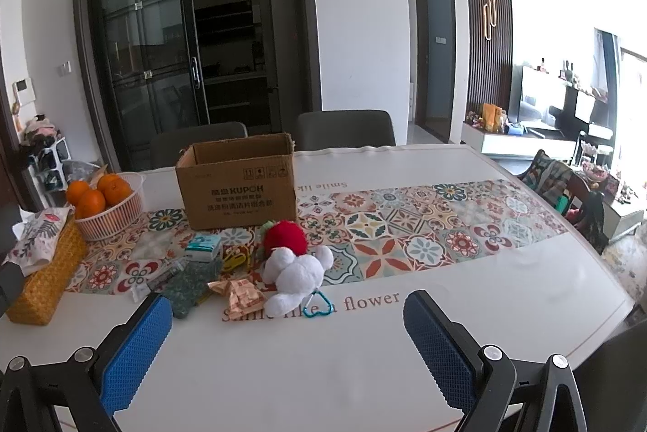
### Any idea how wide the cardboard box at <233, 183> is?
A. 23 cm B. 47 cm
A

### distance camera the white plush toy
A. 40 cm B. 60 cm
A

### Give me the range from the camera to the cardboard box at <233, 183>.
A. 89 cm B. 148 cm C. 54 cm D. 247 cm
C

